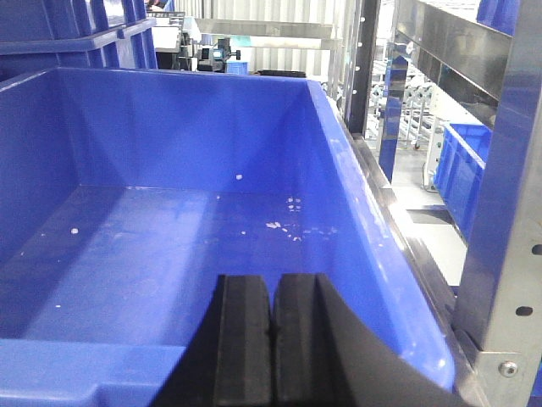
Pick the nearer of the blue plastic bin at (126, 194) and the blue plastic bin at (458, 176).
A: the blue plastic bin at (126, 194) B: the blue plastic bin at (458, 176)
A

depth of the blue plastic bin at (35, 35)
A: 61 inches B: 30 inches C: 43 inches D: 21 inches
D

